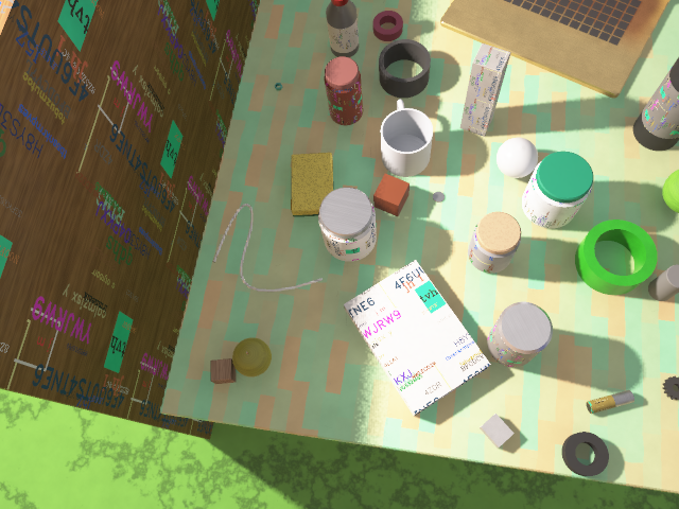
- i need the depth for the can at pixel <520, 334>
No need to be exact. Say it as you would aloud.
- Eight hundred fifty-two millimetres
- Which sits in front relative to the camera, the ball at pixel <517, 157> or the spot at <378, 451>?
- The ball at pixel <517, 157>
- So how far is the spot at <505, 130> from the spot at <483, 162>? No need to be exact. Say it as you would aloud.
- Seventy-five millimetres
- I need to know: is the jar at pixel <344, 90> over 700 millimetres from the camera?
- Yes
